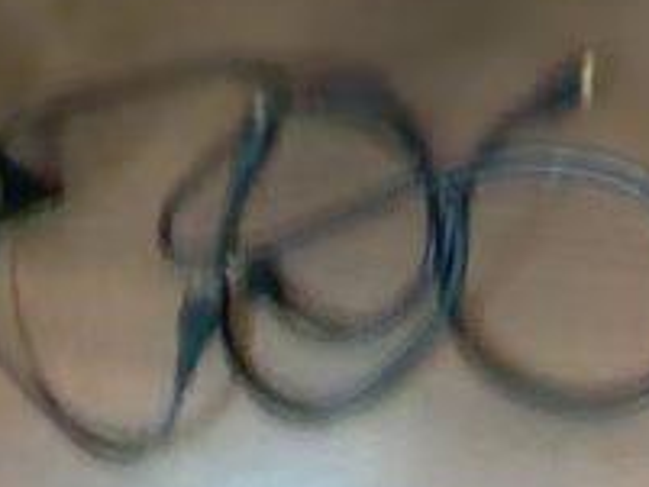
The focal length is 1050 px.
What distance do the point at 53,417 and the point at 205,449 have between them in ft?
0.475

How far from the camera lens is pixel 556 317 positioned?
0.402m

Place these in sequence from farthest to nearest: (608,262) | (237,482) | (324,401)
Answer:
1. (237,482)
2. (324,401)
3. (608,262)

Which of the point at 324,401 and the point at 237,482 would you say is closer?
the point at 324,401

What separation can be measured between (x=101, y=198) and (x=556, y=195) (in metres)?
0.311

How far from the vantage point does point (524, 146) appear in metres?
0.411

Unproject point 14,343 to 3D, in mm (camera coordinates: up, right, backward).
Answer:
(-61, -192, -691)

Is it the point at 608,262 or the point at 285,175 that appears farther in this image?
the point at 285,175

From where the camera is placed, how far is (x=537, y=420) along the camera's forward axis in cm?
40.9

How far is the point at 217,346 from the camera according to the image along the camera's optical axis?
0.547 metres

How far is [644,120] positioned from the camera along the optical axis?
1.224 feet

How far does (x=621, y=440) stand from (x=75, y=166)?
1.260 ft

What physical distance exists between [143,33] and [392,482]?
28.9 cm

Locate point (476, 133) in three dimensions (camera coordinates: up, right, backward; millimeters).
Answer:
(46, 63, -428)

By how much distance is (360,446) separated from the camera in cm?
47.6

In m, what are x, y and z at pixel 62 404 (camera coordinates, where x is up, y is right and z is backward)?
(-0.093, -0.152, -0.650)

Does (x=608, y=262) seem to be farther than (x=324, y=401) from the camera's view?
No

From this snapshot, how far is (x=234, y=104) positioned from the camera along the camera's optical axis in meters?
0.539

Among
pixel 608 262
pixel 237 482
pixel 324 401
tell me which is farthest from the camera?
pixel 237 482

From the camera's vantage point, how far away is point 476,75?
16.82 inches

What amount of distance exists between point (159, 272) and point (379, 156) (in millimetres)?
171

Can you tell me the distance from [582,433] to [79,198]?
0.358m

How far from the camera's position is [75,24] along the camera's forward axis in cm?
64.6
